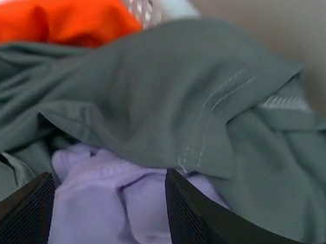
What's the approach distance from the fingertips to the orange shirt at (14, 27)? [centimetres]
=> 12.4 centimetres from the fingertips.
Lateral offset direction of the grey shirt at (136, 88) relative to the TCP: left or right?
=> Right, that's it.
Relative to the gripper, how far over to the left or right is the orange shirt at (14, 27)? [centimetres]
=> Roughly 6.6 centimetres to the left.
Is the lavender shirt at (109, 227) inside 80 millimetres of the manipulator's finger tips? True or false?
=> True.
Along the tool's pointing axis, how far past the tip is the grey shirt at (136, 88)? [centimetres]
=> Close to 5.8 centimetres.
